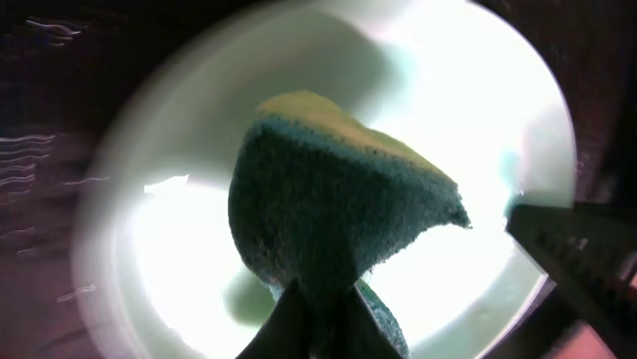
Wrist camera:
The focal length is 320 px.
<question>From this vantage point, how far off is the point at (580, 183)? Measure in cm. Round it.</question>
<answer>I'd say 17 cm.</answer>
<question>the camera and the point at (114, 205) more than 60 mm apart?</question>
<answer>yes</answer>
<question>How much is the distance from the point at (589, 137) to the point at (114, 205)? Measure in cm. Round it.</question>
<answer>Best guess: 21 cm.</answer>
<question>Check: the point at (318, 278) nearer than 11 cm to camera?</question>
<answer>yes</answer>
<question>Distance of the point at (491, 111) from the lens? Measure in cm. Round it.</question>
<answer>That's 14 cm.</answer>
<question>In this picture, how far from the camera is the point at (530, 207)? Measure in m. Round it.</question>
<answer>It's about 0.15 m away.</answer>
